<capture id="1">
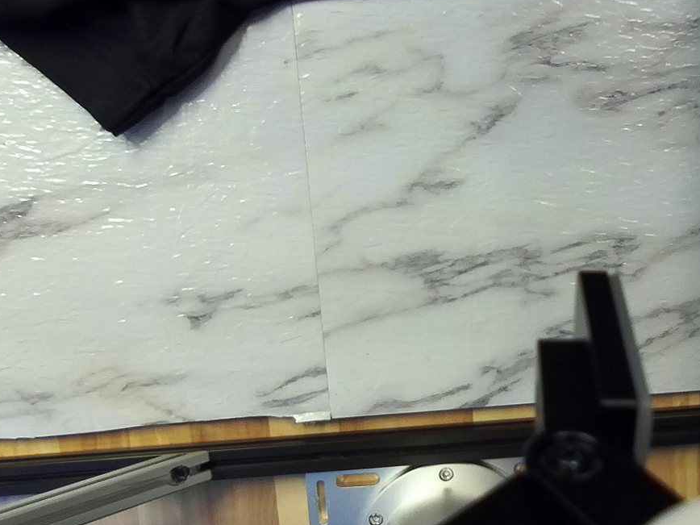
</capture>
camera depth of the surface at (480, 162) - 20.8 inches
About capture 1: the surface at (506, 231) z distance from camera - 21.0 inches
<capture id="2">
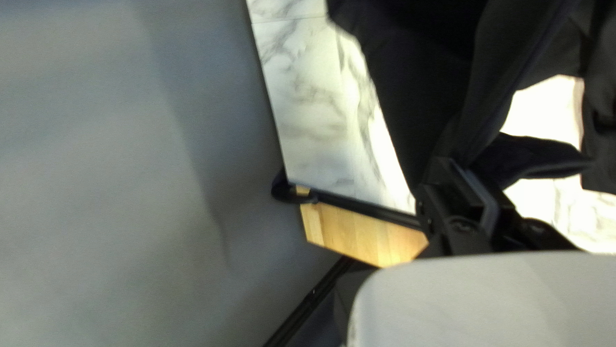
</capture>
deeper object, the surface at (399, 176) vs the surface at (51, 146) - the surface at (399, 176)
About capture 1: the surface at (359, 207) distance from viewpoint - 21.4 inches
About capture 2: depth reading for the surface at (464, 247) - 4.1 inches
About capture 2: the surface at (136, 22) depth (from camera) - 17.8 inches
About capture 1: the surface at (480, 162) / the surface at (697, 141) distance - 5.4 inches
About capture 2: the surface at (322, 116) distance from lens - 22.6 inches
